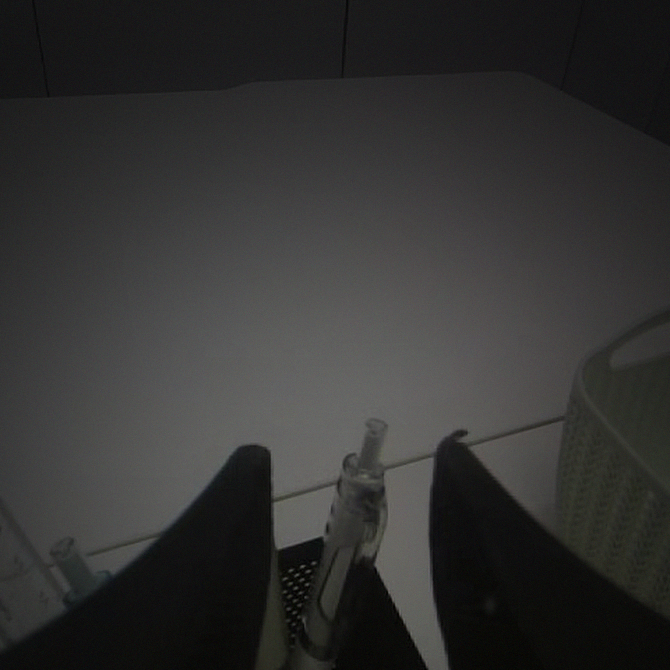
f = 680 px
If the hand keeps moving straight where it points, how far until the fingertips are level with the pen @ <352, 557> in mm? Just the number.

30

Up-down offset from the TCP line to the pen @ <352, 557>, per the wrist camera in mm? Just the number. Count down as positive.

40

